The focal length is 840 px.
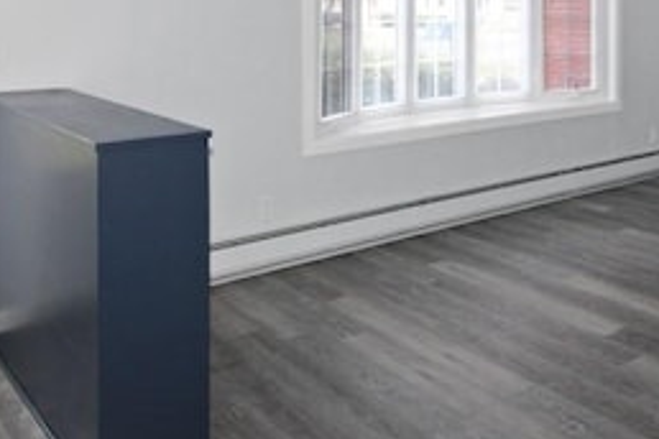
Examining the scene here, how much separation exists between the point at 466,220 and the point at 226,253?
180 centimetres

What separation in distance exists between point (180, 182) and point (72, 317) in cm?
58

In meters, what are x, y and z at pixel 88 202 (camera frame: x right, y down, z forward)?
(-0.72, -0.06, 2.68)

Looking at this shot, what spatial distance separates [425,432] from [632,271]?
6.88 feet

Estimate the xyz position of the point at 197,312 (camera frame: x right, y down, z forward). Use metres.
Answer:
(-0.42, 0.30, 2.86)

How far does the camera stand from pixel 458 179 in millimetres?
5642

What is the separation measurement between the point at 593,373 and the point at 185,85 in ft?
8.22

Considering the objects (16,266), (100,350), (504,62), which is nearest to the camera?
(100,350)

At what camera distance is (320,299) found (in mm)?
4339

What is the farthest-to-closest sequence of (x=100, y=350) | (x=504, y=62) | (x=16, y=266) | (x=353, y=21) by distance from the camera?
(x=504, y=62) > (x=353, y=21) > (x=16, y=266) > (x=100, y=350)

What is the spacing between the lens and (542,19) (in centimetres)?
627

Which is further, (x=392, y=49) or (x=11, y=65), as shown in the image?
(x=392, y=49)

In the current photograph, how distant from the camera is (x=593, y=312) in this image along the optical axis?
4.00 m

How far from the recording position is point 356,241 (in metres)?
5.22

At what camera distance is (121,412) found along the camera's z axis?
8.99 feet

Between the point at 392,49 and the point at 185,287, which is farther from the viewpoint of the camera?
the point at 392,49

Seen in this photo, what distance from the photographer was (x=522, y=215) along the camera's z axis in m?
5.82

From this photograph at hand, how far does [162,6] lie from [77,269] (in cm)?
195

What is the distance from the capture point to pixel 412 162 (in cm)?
540

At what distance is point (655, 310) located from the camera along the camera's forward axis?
3979 mm

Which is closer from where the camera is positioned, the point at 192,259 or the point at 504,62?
the point at 192,259

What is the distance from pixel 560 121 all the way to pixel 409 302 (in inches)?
103

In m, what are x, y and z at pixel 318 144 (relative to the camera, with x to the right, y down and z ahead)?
(-0.05, -0.45, 4.96)
